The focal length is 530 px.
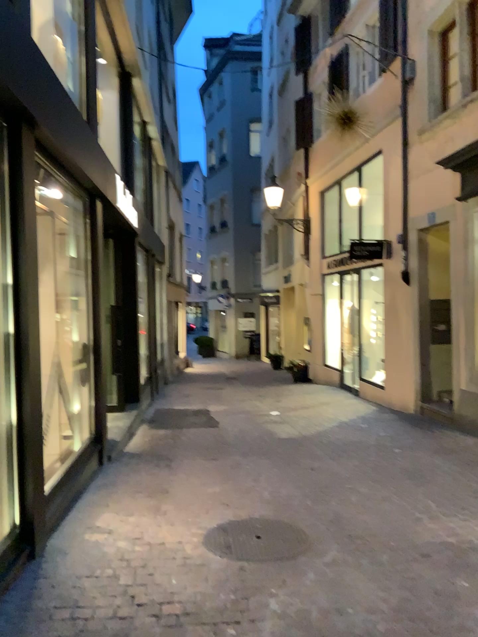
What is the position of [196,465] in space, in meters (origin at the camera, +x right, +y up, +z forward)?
(-0.38, -1.43, 4.91)

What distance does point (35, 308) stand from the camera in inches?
121

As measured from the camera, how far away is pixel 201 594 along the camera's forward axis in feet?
8.66

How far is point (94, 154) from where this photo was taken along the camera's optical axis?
13.0 ft

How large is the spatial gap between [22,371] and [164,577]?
1.37m

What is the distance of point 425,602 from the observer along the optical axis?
2.53m

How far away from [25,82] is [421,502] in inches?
149

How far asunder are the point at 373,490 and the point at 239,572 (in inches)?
69.3

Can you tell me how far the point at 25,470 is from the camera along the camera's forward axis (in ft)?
9.82

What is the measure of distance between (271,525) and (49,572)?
1.38 metres

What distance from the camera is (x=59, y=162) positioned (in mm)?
3789

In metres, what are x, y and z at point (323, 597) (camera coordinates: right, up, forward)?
(0.42, -1.41, 2.61)

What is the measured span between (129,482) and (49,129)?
2815mm

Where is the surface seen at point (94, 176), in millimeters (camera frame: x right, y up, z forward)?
(-1093, 1028, 4035)

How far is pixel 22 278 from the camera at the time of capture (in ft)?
9.80

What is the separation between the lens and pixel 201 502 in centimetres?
404

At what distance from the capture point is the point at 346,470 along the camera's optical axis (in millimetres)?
4707
